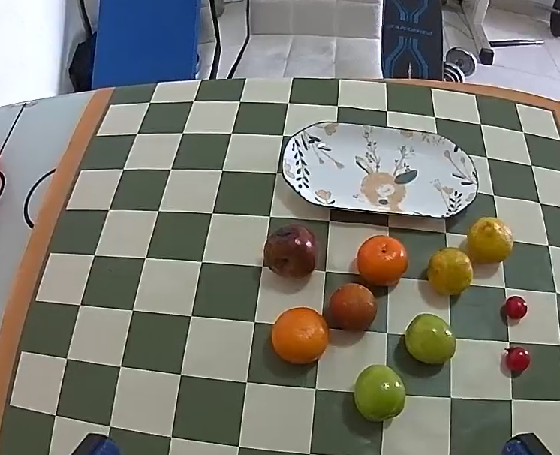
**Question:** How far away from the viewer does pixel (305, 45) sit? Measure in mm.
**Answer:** approx. 1314 mm

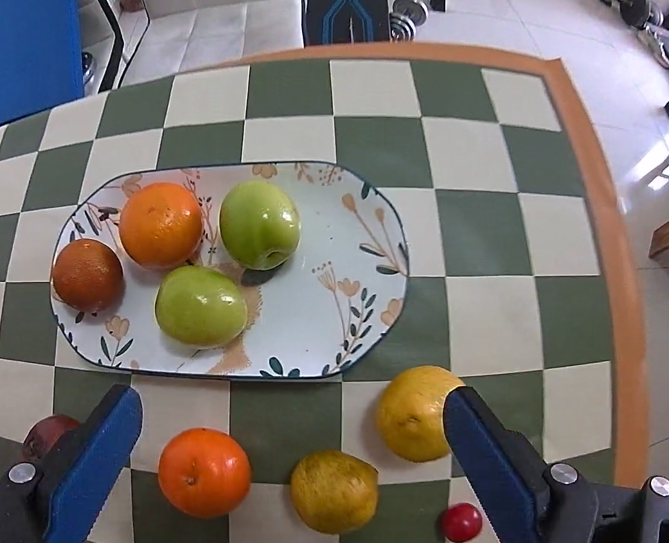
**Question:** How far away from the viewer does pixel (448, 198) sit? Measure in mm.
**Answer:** approx. 315 mm

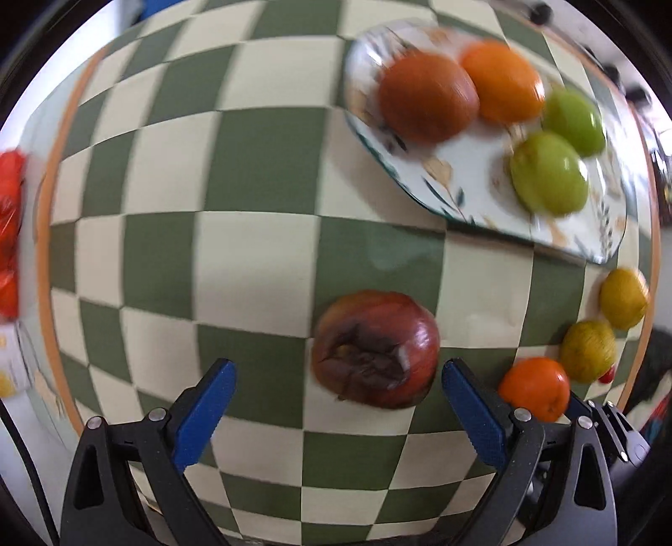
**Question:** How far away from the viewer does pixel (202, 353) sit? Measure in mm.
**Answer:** approx. 161 mm

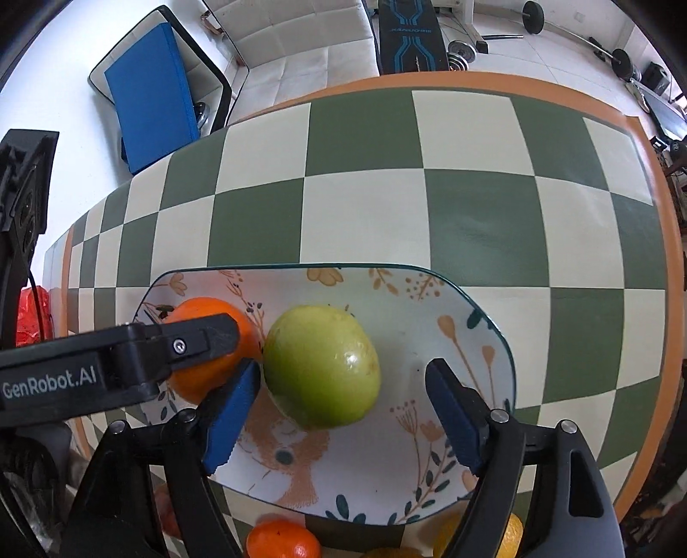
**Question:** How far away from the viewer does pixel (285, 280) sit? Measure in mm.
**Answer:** approx. 143 mm

